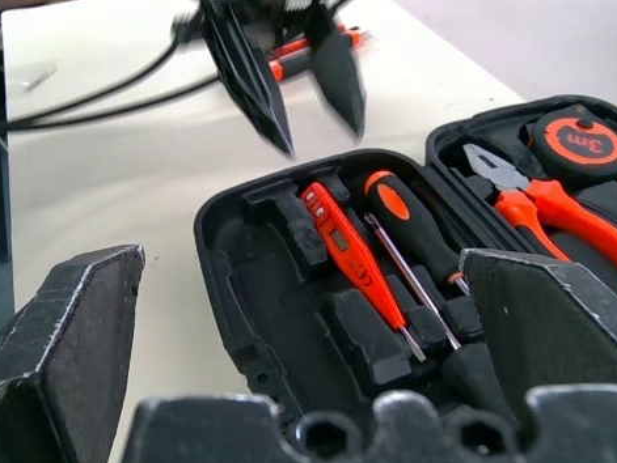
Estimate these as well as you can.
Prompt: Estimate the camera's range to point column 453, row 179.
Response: 30.7 centimeters

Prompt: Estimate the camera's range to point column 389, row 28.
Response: 51.5 centimeters

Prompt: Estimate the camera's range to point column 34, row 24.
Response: 53.4 centimeters

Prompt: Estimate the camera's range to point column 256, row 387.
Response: 21.5 centimeters

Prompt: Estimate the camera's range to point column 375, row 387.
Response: 22.8 centimeters

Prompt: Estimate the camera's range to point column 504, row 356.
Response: 9.0 centimeters

